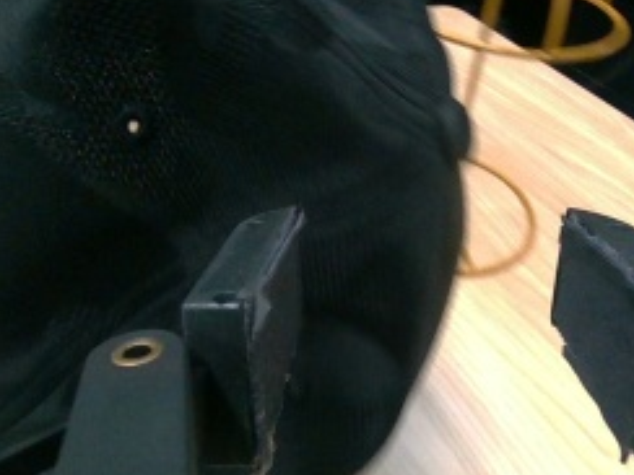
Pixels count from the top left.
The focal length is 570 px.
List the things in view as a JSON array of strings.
["black cap", "light wooden surface", "yellow-orange wire or cord", "dark gripper jaws", "brass-coloured ring"]
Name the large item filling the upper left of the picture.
a black cap
Find the distance between the point at (152, 343) and the camera. Answer in inches.
2.9
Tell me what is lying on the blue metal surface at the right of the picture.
The surface is light wood, not blue metal; a yellow-orange loop is on it.
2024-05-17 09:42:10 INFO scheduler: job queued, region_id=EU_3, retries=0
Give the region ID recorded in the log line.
The region ID is EU_3.
I'd like to know which is nearer the camera: the cap near (146, 151) or the point at (572, 22).
cap near (146, 151)
Work out how far the point at (263, 349) is from the cap near (146, 151). Answer in inches.
3.0
Camera-to-point at (539, 27) range (inches)?
65.1
